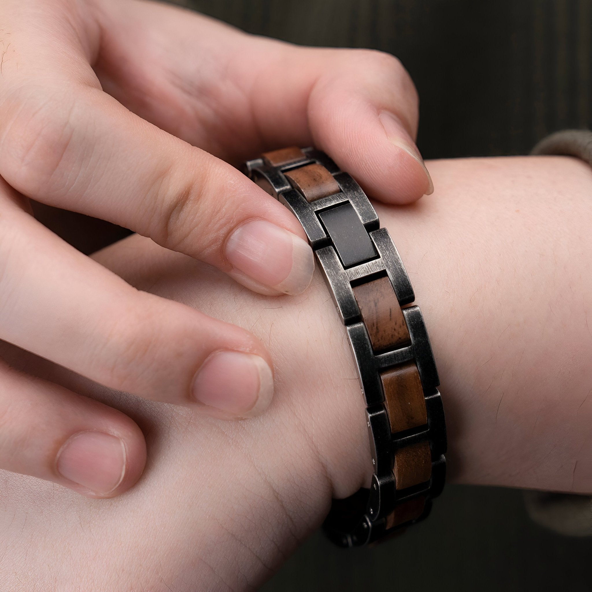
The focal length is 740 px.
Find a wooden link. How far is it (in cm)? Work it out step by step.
Position in the image: (381, 315)
Opposite edges: (369, 281), (395, 349)
Size in the image = √((395 − 369)² + (349 − 281)²) = 73 px
Physical size ≈ 1.1 cm
Depth = focal length × physical size / size in the image = 740 × 1.1 / 73 = 11.2 cm
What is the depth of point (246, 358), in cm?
11.6
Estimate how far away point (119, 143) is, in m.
0.117
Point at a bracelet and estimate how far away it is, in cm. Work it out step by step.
Position in the image: (372, 342)
Opposite edges: (315, 150), (416, 520)
Size in the image = √((416 − 315)² + (520 − 150)²) = 384 px
Physical size ≈ 6.3 cm
Depth = focal length × physical size / size in the image = 740 × 6.3 / 384 = 12.1 cm
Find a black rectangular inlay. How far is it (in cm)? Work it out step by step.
Position in the image: (348, 234)
Opposite edges: (332, 207), (363, 261)
Size in the image = √((363 − 332)² + (261 − 207)²) = 62 px
Physical size ≈ 1.0 cm
Depth = focal length × physical size / size in the image = 740 × 1.0 / 62 = 11.9 cm
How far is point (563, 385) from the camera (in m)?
0.125
